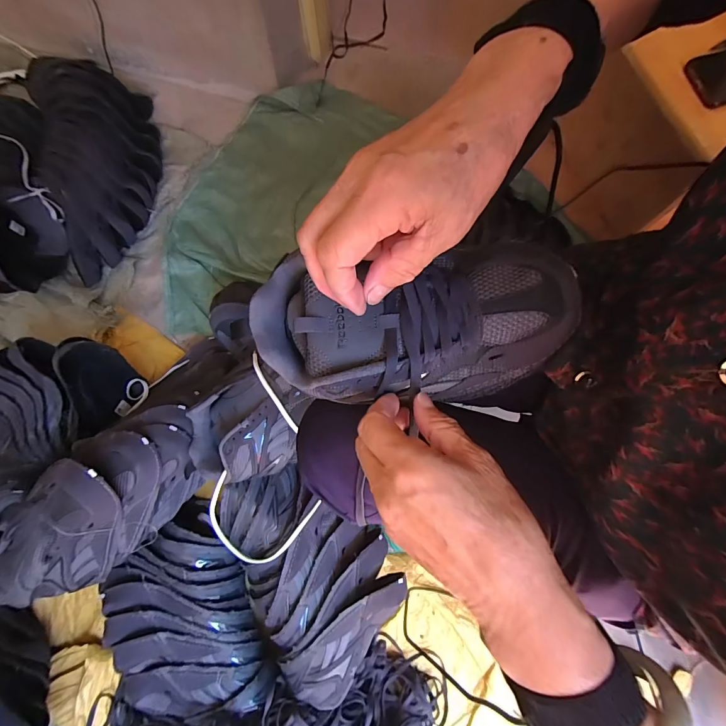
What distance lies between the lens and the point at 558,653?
16.6 centimetres

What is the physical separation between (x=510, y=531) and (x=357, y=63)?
1.235 m

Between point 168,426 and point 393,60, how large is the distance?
1134 mm

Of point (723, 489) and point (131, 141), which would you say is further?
point (131, 141)

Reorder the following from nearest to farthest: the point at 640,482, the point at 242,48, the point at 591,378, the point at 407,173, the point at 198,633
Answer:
the point at 407,173, the point at 640,482, the point at 591,378, the point at 198,633, the point at 242,48

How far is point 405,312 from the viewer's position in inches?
10.11

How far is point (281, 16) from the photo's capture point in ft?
2.846

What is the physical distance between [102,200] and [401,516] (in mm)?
836

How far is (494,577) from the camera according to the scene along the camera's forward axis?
18.1 centimetres

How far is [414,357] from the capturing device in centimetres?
25.2

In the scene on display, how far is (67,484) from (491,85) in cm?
58.3

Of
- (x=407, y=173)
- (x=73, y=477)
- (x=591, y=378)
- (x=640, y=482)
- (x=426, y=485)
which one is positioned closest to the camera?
(x=407, y=173)

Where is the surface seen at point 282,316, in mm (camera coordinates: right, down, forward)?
(-66, -38, 300)

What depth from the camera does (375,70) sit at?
1028 millimetres

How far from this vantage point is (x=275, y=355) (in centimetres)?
29.0

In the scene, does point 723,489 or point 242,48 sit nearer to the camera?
point 723,489

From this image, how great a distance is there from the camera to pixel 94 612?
67.0 centimetres

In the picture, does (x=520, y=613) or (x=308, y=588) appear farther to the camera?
(x=308, y=588)

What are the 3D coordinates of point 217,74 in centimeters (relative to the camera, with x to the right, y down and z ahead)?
(-35.9, -71.0, 89.6)

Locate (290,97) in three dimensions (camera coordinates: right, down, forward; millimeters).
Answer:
(-180, -662, 908)

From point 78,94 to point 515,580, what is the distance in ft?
3.720

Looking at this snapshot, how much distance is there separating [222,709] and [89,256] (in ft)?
2.797

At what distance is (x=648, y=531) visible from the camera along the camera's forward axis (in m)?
0.218
